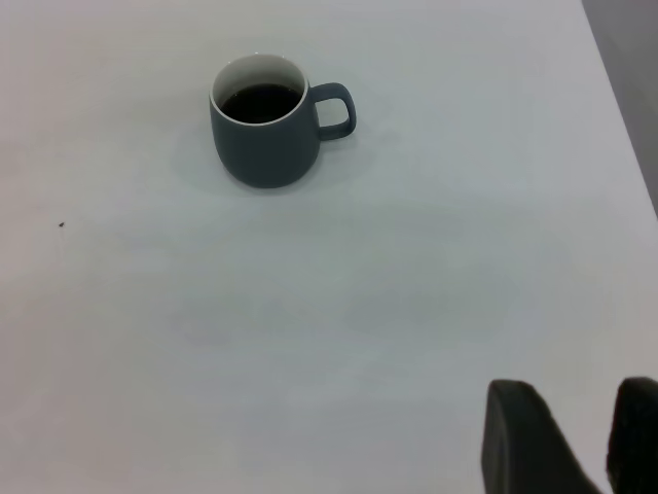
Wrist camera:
As the crow flies, the cup at <265, 138> to the surface at <29, 208> is 0.23 meters.
The depth at the cup at <265, 138> is 0.52 meters.
From where the picture was taken, the surface at <100, 467> is about 0.46 meters away.
Of the two, the surface at <29, 208> and the surface at <656, 355>, the farther is the surface at <29, 208>.
From where the picture was taken, the surface at <536, 33> is about 0.66 meters away.
